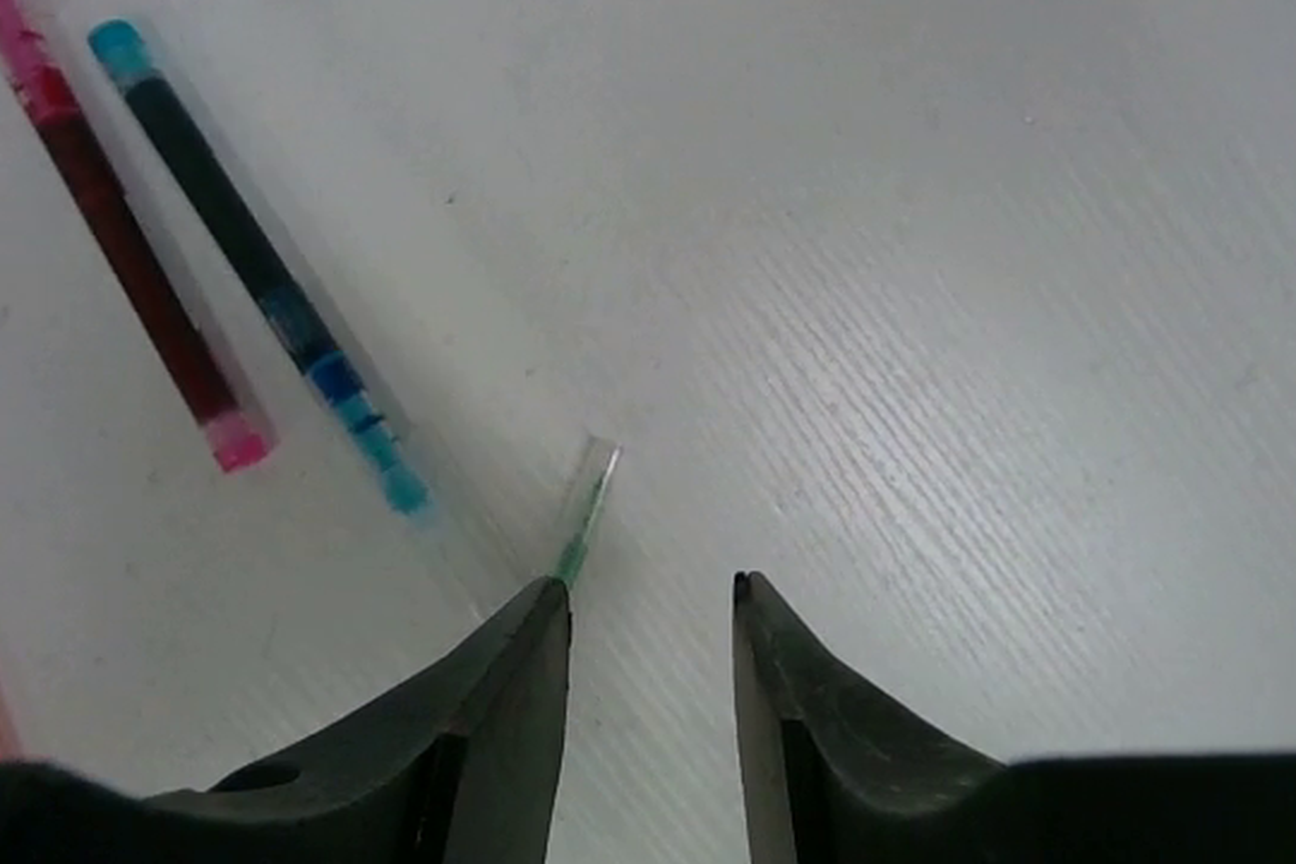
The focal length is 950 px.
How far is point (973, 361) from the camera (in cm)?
21.0
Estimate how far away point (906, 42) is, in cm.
20.2
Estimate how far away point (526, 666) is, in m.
0.11
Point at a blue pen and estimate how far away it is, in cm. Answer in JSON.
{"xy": [116, 44], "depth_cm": 18.4}
